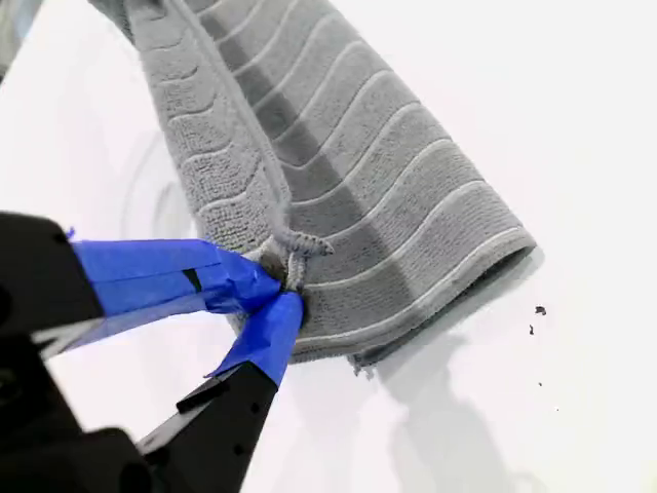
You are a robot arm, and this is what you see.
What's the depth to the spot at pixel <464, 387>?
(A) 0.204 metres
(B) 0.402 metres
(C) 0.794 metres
(A)
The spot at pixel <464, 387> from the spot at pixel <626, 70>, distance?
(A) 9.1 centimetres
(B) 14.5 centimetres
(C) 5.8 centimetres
(B)
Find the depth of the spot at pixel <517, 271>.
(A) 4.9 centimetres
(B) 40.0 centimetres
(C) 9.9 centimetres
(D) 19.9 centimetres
(D)
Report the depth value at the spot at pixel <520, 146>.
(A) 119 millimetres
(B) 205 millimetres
(B)
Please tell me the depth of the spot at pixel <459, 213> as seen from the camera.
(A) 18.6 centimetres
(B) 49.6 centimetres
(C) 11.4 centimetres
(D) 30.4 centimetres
(A)
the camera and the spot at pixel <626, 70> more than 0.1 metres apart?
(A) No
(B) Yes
(B)
